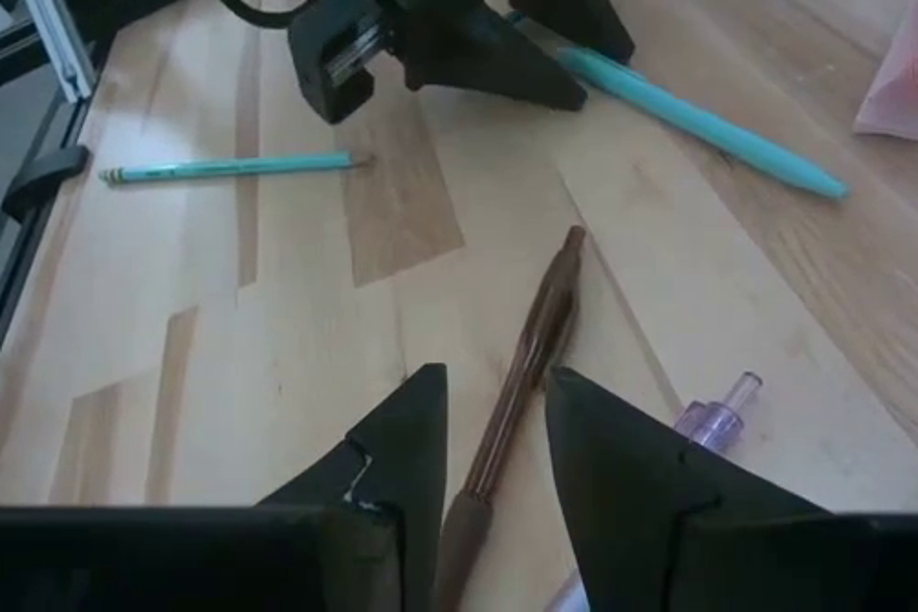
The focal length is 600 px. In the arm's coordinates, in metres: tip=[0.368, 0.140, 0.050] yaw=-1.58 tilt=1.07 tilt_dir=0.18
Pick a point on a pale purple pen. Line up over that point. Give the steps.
Pale purple pen: pixel (710, 422)
Where the gripper would land: (561, 505)
Offset right in the picture: about 0.042 m
Offset up in the picture: about 0.016 m
Picture right, in the arm's axes = (cos(yaw), sin(yaw)) = (cos(-1.58), sin(-1.58)) = (-0.009, -1.000)
Picture up, in the arm's axes = (-sin(yaw), cos(yaw)) = (1.000, -0.009)
Move = offset right * picture right + offset up * picture up = 0.042 * (-0.009, -1.000) + 0.016 * (1.000, -0.009) = (0.016, -0.042) m
New position = tip + move = (0.368, 0.140) + (0.016, -0.042) = (0.384, 0.098) m
Length of the move = sqrt(0.016^2 + (-0.042)^2) = 0.045 m
Lined up before moving (within 0.02 m)? 0.045 >= 0.02, so no
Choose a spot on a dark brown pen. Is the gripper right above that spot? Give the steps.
Dark brown pen: pixel (543, 338)
Where the gripper would land: (561, 505)
Offset right in the picture: about 0.001 m
Offset up in the picture: about 0.051 m
Picture right, in the arm's axes = (cos(yaw), sin(yaw)) = (cos(-1.58), sin(-1.58)) = (-0.009, -1.000)
Picture up, in the arm's axes = (-sin(yaw), cos(yaw)) = (1.000, -0.009)
Move = offset right * picture right + offset up * picture up = 0.001 * (-0.009, -1.000) + 0.051 * (1.000, -0.009) = (0.051, -0.001) m
New position = tip + move = (0.368, 0.140) + (0.051, -0.001) = (0.419, 0.139) m
Length of the move = sqrt(0.051^2 + (-0.001)^2) = 0.051 m
Lined up (within 0.02 m)? 0.051 >= 0.02, so no
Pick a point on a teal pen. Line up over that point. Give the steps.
Teal pen: pixel (589, 65)
Where the gripper would land: (561, 505)
Offset right in the picture: about 0.035 m
Offset up in the picture: about 0.181 m
Picture right, in the arm's axes = (cos(yaw), sin(yaw)) = (cos(-1.58), sin(-1.58)) = (-0.009, -1.000)
Picture up, in the arm's axes = (-sin(yaw), cos(yaw)) = (1.000, -0.009)
Move = offset right * picture right + offset up * picture up = 0.035 * (-0.009, -1.000) + 0.181 * (1.000, -0.009) = (0.181, -0.037) m
New position = tip + move = (0.368, 0.140) + (0.181, -0.037) = (0.549, 0.103) m
Length of the move = sqrt(0.181^2 + (-0.037)^2) = 0.185 m
Lined up before moving (within 0.02 m)? 0.185 >= 0.02, so no
